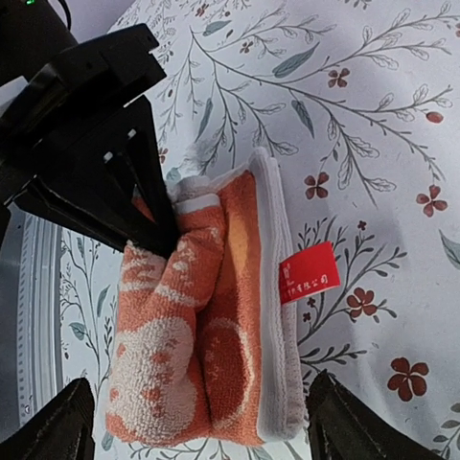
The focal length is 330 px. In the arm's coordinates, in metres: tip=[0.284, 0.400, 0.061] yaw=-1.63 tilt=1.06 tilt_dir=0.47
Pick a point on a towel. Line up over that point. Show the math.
Towel: at (207, 359)
Spot straight below the gripper: (253, 386)
Error right in the image ≈ -0.026 m
Error up in the image ≈ 0.011 m
Image right, in the arm's axes = (cos(yaw), sin(yaw)) = (cos(-1.63), sin(-1.63)) = (-0.059, -0.998)
Image up, in the arm's axes = (-sin(yaw), cos(yaw)) = (0.998, -0.059)
Move = error right * image right + error up * image up = -0.026 * (-0.059, -0.998) + 0.011 * (0.998, -0.059) = (0.013, 0.025) m
Target = tip + move = (0.284, 0.400) + (0.013, 0.025) = (0.297, 0.425) m
Length of the move = sqrt(0.013^2 + 0.025^2) = 0.028 m
Already lined up (within 0.02 m)? 0.028 >= 0.02, so no
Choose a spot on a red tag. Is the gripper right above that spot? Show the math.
Red tag: at (309, 272)
Spot straight below the gripper: (253, 386)
Error right in the image ≈ 0.027 m
Error up in the image ≈ 0.041 m
Image right, in the arm's axes = (cos(yaw), sin(yaw)) = (cos(-1.63), sin(-1.63)) = (-0.059, -0.998)
Image up, in the arm's axes = (-sin(yaw), cos(yaw)) = (0.998, -0.059)
Move = error right * image right + error up * image up = 0.027 * (-0.059, -0.998) + 0.041 * (0.998, -0.059) = (0.039, -0.029) m
Target = tip + move = (0.284, 0.400) + (0.039, -0.029) = (0.323, 0.371) m
Length of the move = sqrt(0.039^2 + (-0.029)^2) = 0.049 m
Lined up (within 0.02 m)? 0.049 >= 0.02, so no
